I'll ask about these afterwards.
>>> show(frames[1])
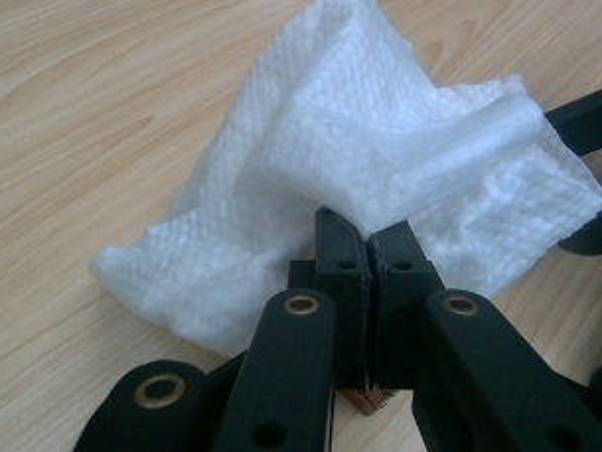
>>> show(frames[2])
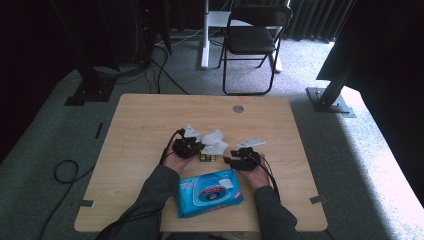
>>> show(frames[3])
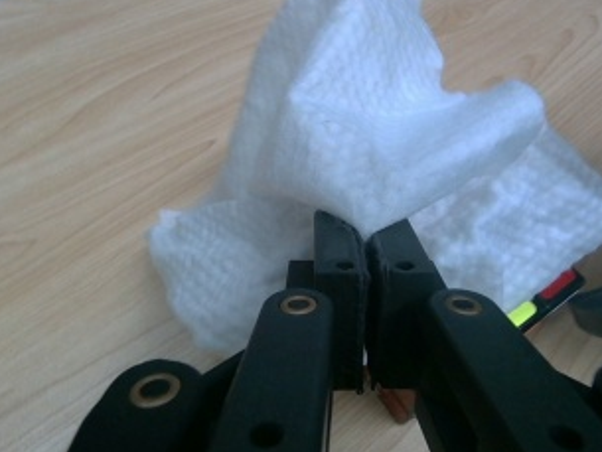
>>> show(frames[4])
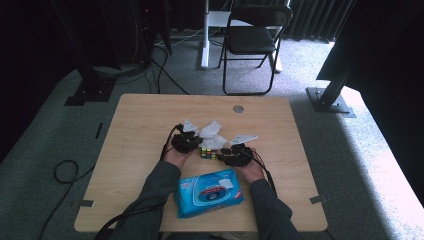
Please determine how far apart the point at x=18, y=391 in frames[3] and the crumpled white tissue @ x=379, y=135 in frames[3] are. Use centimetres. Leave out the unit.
15.1
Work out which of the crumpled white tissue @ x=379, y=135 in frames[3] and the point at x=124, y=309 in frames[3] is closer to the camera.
crumpled white tissue @ x=379, y=135 in frames[3]
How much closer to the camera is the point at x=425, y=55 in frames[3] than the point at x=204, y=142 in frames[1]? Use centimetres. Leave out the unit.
8.6
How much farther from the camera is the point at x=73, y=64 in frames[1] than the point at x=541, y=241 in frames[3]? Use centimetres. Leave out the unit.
13.8
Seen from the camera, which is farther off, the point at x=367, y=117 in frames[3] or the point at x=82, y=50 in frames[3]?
point at x=82, y=50 in frames[3]
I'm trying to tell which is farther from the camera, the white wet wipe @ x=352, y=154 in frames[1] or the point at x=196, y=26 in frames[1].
point at x=196, y=26 in frames[1]
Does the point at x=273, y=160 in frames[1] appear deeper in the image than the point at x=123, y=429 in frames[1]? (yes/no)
yes
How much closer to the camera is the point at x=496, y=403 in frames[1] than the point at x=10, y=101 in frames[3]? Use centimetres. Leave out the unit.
18.0
